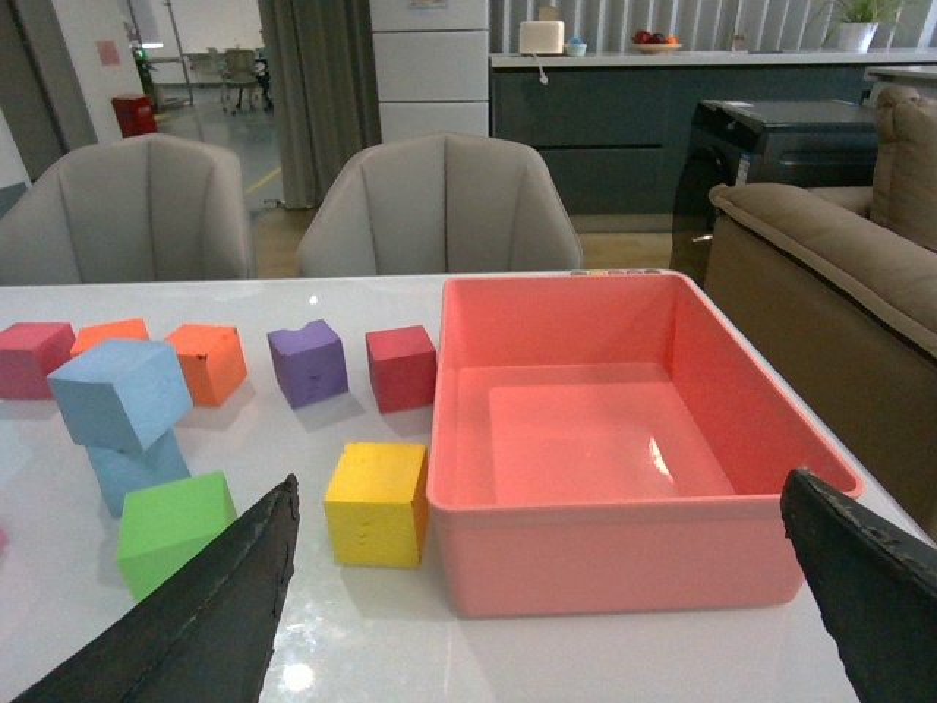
1. Teleop check — nudging the hand 0.81 metres forward, would it still be short of the salmon bin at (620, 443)?
No.
2. Compute the lateral displacement of the salmon bin from the center of the fingertips.
Right by 0.13 metres.
